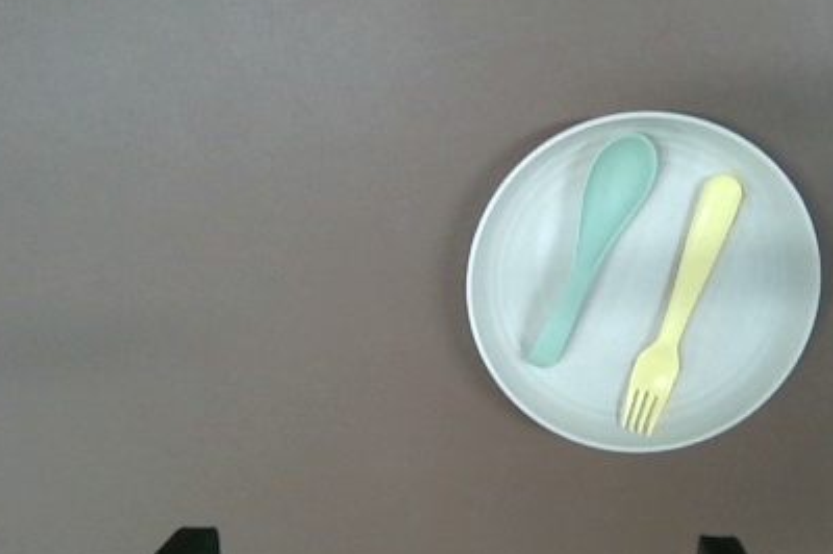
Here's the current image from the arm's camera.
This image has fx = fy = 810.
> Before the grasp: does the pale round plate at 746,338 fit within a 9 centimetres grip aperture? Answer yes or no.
no
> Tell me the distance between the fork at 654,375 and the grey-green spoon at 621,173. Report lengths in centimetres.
12.5 centimetres
